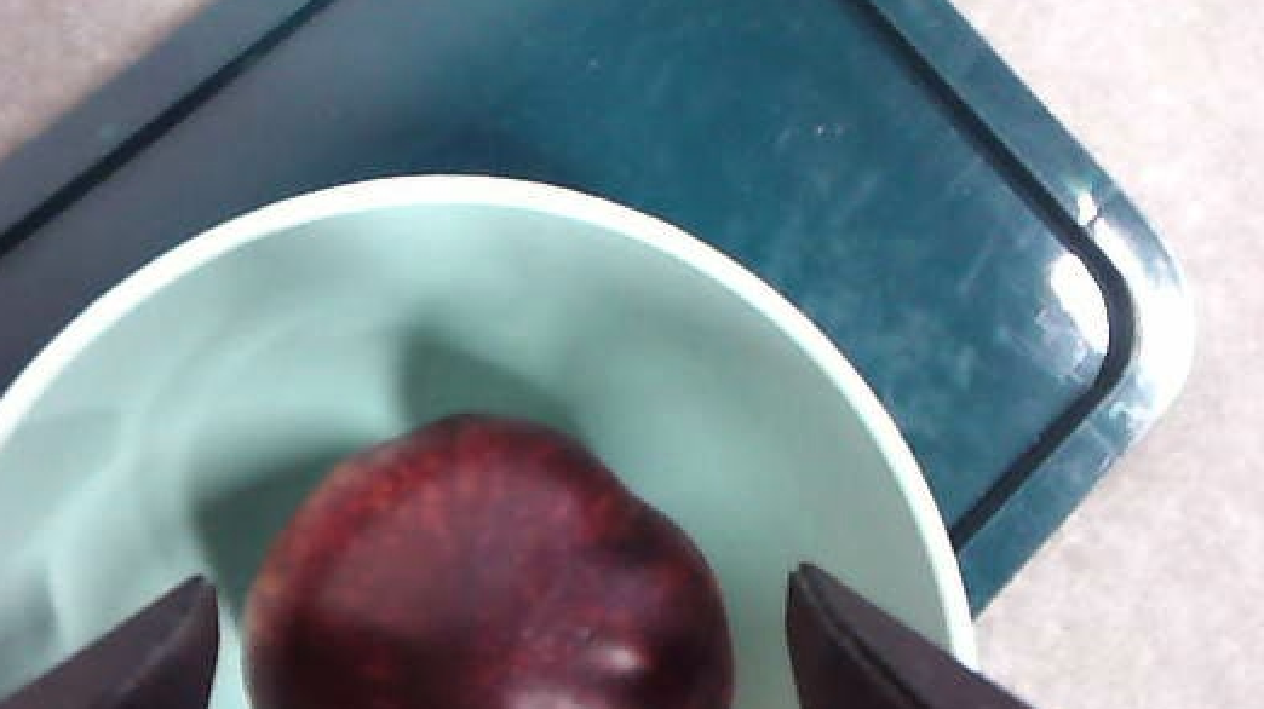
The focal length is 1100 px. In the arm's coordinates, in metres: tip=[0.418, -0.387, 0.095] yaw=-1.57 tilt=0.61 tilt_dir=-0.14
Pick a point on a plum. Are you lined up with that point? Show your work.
Plum: at (490, 666)
Spot straight below the gripper: (516, 601)
Gap right in the image ≈ -0.003 m
Gap up in the image ≈ -0.006 m
Image right, in the arm's axes = (cos(yaw), sin(yaw)) = (cos(-1.57), sin(-1.57)) = (0.001, -1.000)
Image up, in the arm's axes = (-sin(yaw), cos(yaw)) = (1.000, 0.001)
Move = gap right × image right + gap up × image up = -0.003 × (0.001, -1.000) + (-0.006) × (1.000, 0.001) = (-0.006, 0.003) m
Goal = tip + move = (0.418, -0.387) + (-0.006, 0.003) = (0.412, -0.384) m
Distance to move = √((-0.006)² + 0.003²) = 0.007 m
Lined up (within 0.02 m)? 0.007 < 0.02, so yes
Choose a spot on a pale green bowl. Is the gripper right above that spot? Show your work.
Pale green bowl: at (444, 277)
Spot straight below the gripper: (516, 601)
Gap right in the image ≈ -0.008 m
Gap up in the image ≈ 0.044 m
Image right, in the arm's axes = (cos(yaw), sin(yaw)) = (cos(-1.57), sin(-1.57)) = (0.001, -1.000)
Image up, in the arm's axes = (-sin(yaw), cos(yaw)) = (1.000, 0.001)
Move = gap right × image right + gap up × image up = -0.008 × (0.001, -1.000) + 0.044 × (1.000, 0.001) = (0.044, 0.008) m
Goal = tip + move = (0.418, -0.387) + (0.044, 0.008) = (0.462, -0.379) m
Distance to move = √(0.044² + 0.008²) = 0.045 m
Lined up (within 0.02 m)? 0.045 ≥ 0.02, so no
